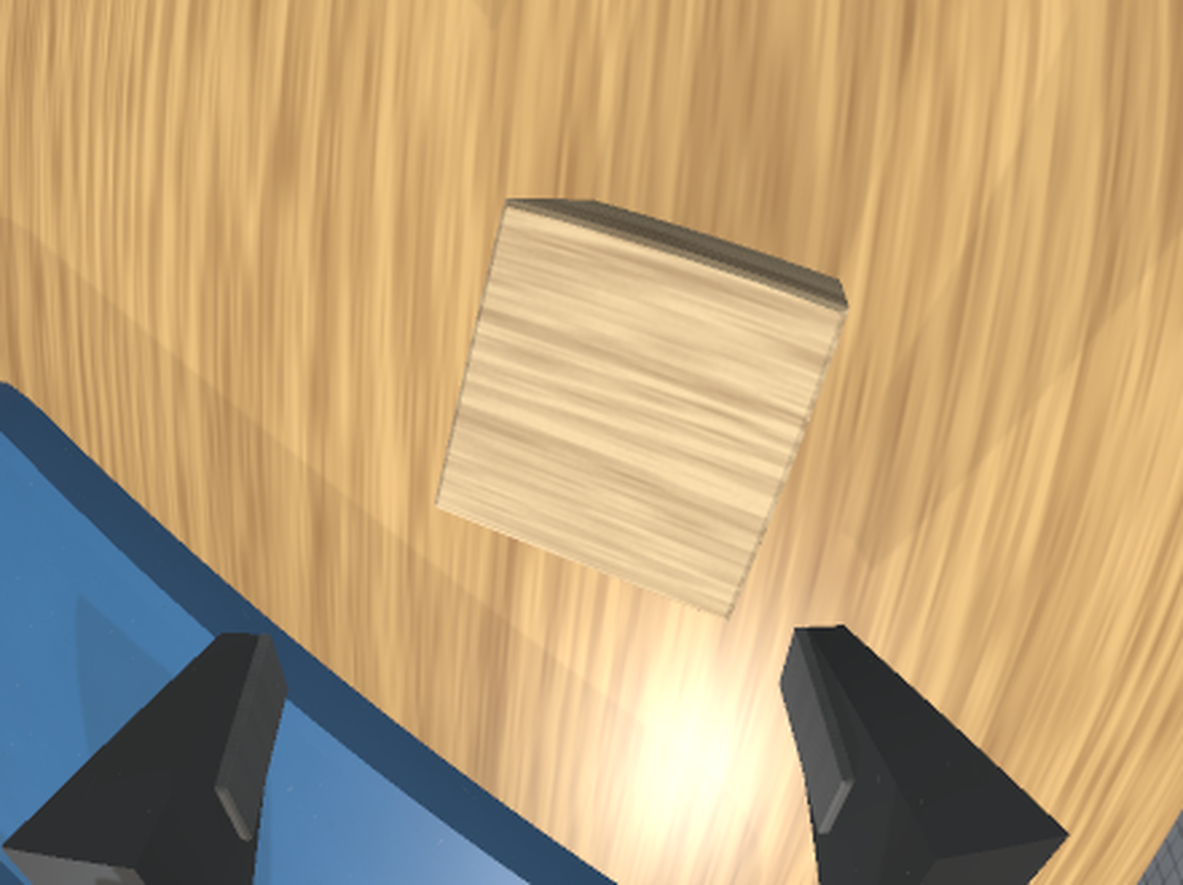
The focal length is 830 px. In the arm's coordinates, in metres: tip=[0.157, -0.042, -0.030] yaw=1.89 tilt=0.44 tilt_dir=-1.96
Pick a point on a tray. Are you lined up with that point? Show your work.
Tray: at (89, 653)
Spot straight below the gripper: (576, 596)
Offset right in the image ≈ -0.136 m
Offset up in the image ≈ -0.041 m
Image right, in the arm's axes = (cos(yaw), sin(yaw)) = (cos(1.89), sin(1.89)) = (-0.314, 0.949)
Image up, in the arm's axes = (-sin(yaw), cos(yaw)) = (-0.949, -0.314)
Move = offset right × image right + offset up × image up = -0.136 × (-0.314, 0.949) + (-0.041) × (-0.949, -0.314) = (0.082, -0.116) m
New position = tip + move = (0.157, -0.042) + (0.082, -0.116) = (0.239, -0.158) m
Distance to move = √(0.082² + (-0.116)²) = 0.142 m
Lined up (within 0.02 m)? 0.142 ≥ 0.02, so no
